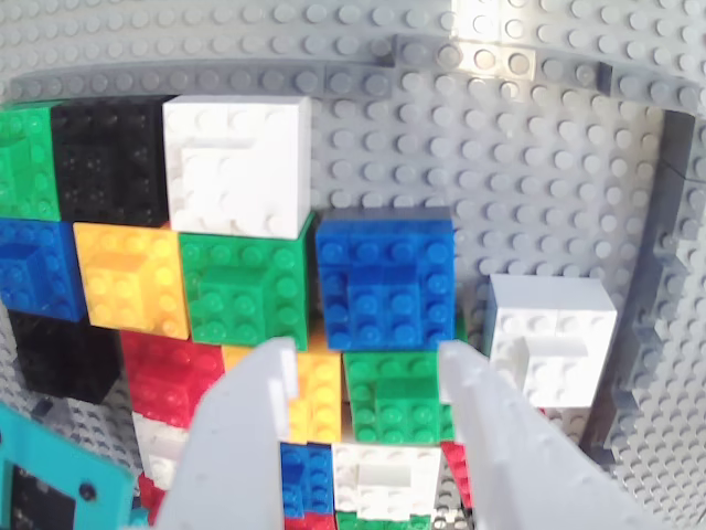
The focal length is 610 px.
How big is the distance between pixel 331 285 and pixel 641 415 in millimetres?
120

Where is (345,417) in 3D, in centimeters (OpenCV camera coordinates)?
(-1.2, 5.3, 17.5)

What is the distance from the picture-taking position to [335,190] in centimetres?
15.9

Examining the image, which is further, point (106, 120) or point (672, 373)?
point (672, 373)

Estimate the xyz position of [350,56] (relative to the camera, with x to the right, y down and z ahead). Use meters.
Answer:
(-0.009, -0.045, 0.143)

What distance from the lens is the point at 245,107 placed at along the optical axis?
0.128m

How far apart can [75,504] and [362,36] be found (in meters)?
0.128

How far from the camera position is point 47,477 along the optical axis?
9.8 centimetres

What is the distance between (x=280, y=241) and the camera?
14.2cm

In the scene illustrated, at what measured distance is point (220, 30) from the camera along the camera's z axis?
0.141 meters

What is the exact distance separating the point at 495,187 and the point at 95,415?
16.9cm

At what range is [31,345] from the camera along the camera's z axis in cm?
15.5

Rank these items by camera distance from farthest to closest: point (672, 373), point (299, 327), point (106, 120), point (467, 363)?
point (672, 373) > point (299, 327) > point (106, 120) > point (467, 363)

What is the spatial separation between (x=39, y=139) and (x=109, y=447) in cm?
13.4

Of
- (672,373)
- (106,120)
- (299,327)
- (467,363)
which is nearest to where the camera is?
(467,363)

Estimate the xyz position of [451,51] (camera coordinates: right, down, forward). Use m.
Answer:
(0.015, -0.043, 0.130)

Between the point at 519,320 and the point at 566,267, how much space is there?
1.04 inches

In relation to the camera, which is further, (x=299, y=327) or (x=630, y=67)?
(x=299, y=327)

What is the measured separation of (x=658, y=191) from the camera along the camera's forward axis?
0.148 meters

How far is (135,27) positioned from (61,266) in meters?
0.069

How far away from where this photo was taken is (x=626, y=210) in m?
0.155

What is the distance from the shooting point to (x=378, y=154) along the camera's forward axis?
15.4 centimetres

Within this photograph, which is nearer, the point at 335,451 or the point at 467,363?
the point at 467,363
